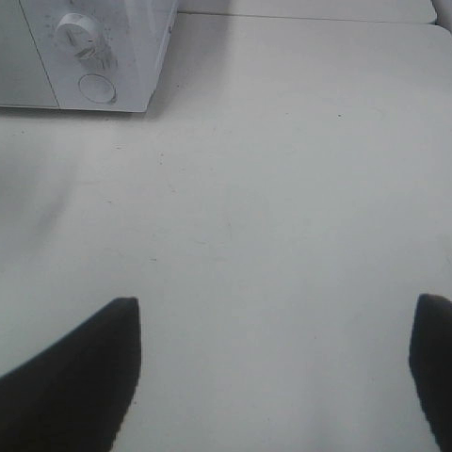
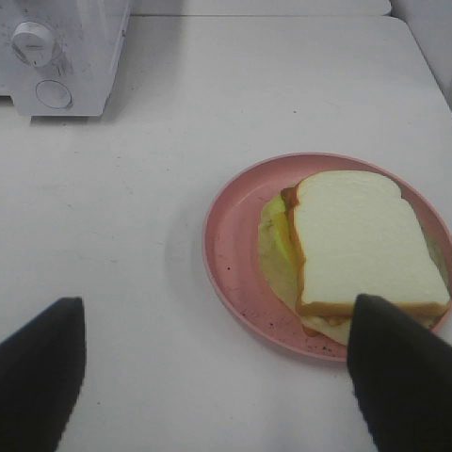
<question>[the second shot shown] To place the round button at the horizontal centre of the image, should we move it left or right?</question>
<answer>right</answer>
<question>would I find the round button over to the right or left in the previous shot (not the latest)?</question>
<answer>left</answer>
